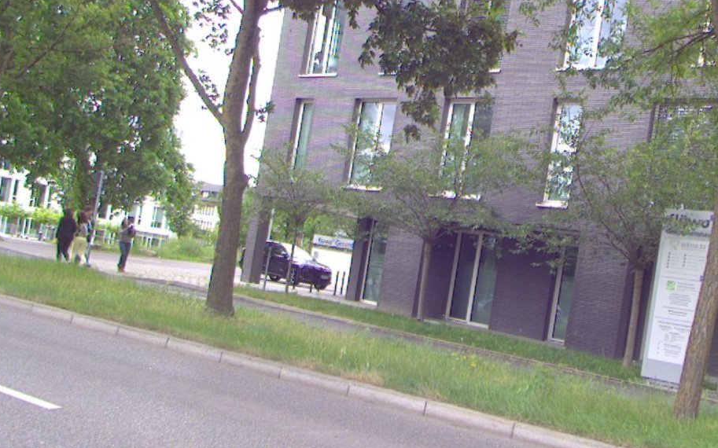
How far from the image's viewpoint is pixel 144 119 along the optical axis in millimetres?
37373

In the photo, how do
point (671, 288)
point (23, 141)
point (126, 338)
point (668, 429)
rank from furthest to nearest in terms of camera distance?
point (23, 141)
point (671, 288)
point (126, 338)
point (668, 429)

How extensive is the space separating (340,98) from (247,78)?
12.3 meters

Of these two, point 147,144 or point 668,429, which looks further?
point 147,144

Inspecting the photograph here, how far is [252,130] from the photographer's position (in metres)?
13.6

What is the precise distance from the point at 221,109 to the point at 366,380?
5.75m

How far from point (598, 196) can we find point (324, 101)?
1238 cm

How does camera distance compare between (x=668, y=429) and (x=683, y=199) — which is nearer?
(x=668, y=429)

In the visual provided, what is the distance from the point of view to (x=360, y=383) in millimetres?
8447

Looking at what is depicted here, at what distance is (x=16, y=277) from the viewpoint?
16272 mm

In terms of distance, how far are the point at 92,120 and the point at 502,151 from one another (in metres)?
23.2

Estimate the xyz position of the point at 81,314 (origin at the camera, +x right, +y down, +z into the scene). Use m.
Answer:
(-3.94, 1.27, 11.60)

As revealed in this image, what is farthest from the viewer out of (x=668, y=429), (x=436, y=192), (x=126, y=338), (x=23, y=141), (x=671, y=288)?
(x=23, y=141)

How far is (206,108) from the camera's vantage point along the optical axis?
1255cm

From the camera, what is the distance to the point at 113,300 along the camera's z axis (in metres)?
13.0

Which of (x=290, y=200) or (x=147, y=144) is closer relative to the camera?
(x=290, y=200)

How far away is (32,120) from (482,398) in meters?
31.2

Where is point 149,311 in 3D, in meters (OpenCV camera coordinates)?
(-3.14, 1.29, 12.12)

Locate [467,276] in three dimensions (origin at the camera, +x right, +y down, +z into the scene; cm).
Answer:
(343, 158, 2415)

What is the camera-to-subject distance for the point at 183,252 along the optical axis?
41.1m

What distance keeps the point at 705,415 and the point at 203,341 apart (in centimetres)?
614

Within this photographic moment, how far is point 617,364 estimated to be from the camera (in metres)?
15.1

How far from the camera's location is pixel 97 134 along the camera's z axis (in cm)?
3549
